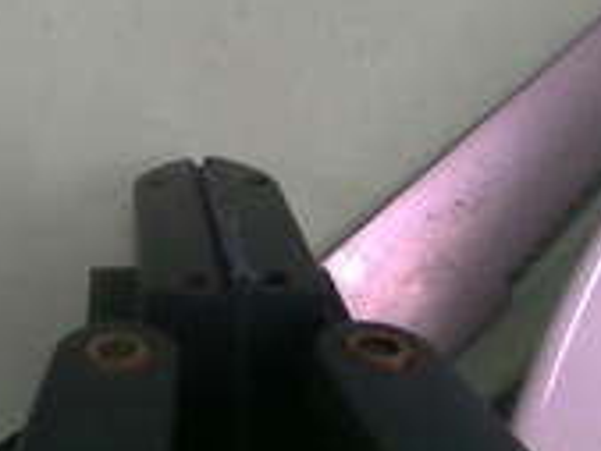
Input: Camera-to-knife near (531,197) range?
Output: 11.7 centimetres.
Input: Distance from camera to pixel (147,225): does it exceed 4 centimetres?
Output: Yes.
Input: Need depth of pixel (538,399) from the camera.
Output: 8.6 centimetres.
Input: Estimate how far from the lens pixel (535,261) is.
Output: 11.7 centimetres.
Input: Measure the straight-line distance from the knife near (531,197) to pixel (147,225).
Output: 5.9 centimetres.
